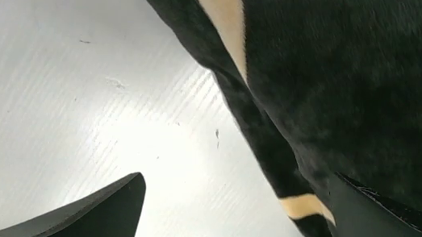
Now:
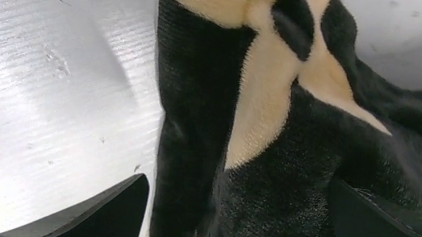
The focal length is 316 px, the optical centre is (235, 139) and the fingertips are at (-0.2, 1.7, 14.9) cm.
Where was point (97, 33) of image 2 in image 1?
[122, 43]
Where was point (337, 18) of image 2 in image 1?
out of view
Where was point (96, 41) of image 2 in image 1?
[125, 48]
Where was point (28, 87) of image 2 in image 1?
[111, 110]
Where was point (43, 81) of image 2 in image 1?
[116, 101]
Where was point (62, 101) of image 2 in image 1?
[136, 107]
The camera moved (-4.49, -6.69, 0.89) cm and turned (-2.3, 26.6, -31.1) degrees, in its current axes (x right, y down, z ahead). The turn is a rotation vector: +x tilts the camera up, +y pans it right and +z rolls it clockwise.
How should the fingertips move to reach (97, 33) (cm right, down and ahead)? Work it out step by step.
Match in image 1: (122, 43)
Lens distortion: small
Without the rotation = (122, 43) rotated by (2.3, -26.6, 31.1) degrees = (16, -106)
Shift in y = -106 - 33 = -139 px
Pixels from centre = -106 - 139 = -245 px
Depth = (focal length * move down - pixels from centre * move ahead) / shift = (316 * (-6.69) - (-245) * 0.89) / (-139) = (-2114.04 - (-218.05)) / (-139) = -1895.99 / (-139) = 13.6 cm
Right of the camera = (x - centre x) * depth / focal length = (97 - 235) * 13.6 / 316 = -5.9 cm
Down from the camera = (y - centre y) * depth / focal length = (33 - 139) * 13.6 / 316 = -4.6 cm
From the fingertips = (right, down, depth) - fingertips = (-5.9, -4.6, 13.6) - (-0.2, 1.7, 14.9) = (-5.7, -6.3, -1.3) cm
Between the fingers? no
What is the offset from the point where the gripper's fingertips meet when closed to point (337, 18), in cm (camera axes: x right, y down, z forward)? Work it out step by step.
Match in image 1: out of view, so can't triangulate
Estimated depth: about 15.8 cm
Right of the camera = (x - centre x) * depth / focal length = (337 - 235) * 15.8 / 316 = 5.1 cm
Down from the camera = (y - centre y) * depth / focal length = (18 - 139) * 15.8 / 316 = -6.1 cm
From the fingertips = (right, down, depth) - fingertips = (5.1, -6.1, 15.8) - (-0.2, 1.7, 14.9) = (5.3, -7.8, 0.9) cm
Between the fingers? no
